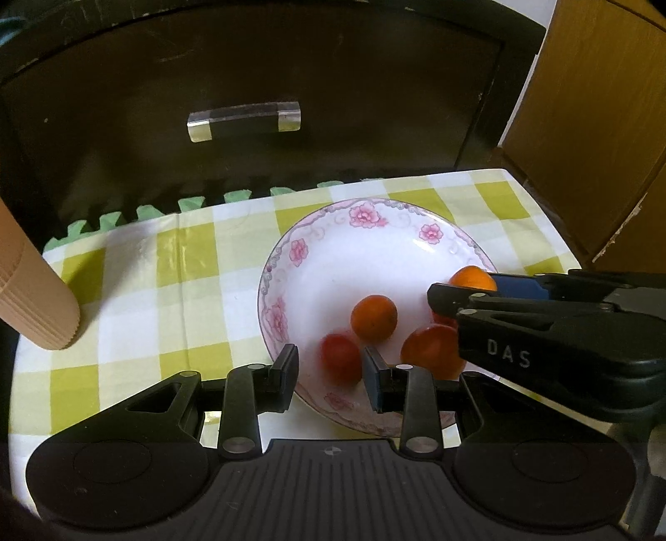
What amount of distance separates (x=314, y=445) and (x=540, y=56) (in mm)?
951

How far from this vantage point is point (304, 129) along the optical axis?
0.800 feet

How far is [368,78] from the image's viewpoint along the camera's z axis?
0.21 metres

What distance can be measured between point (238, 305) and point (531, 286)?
0.20 metres

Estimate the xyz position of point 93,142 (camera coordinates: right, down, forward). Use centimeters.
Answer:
(-20.2, -11.8, 18.6)

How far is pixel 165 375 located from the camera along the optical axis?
0.19 metres

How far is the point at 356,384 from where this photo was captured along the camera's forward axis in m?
0.19

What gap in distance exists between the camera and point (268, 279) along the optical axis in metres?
0.20

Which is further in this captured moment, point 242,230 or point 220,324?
point 242,230

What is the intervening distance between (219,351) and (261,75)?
0.675 feet

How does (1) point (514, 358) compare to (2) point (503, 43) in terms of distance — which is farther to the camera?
(2) point (503, 43)

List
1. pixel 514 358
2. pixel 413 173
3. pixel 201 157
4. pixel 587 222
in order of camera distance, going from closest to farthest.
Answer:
pixel 514 358
pixel 201 157
pixel 413 173
pixel 587 222

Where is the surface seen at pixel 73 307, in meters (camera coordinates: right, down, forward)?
(-0.202, 0.020, 0.179)

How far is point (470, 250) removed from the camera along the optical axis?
0.23m

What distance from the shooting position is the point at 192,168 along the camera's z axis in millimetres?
245

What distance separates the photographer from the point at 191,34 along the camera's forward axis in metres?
0.15

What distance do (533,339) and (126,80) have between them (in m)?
0.29

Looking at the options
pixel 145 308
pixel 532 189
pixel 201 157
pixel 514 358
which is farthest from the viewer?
pixel 532 189

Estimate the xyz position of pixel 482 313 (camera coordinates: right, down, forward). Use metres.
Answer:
(0.063, 0.013, 0.119)

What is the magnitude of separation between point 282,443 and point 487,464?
0.04 metres

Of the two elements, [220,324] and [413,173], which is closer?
[220,324]

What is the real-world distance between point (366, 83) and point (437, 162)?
12.8cm

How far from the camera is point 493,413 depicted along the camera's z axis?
67mm
